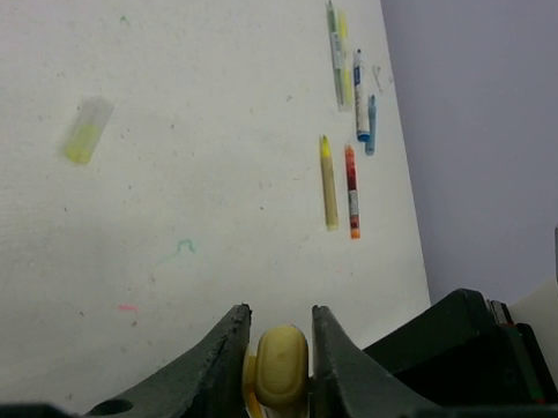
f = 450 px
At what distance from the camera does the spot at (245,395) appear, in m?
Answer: 0.120 m.
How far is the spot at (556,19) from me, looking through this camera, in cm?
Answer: 68.8 cm.
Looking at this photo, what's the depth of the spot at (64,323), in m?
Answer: 0.228 m.
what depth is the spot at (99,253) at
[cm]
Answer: 25.2 cm.
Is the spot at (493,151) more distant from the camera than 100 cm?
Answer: No.
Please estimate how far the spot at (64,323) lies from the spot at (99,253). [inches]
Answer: 1.6 in.
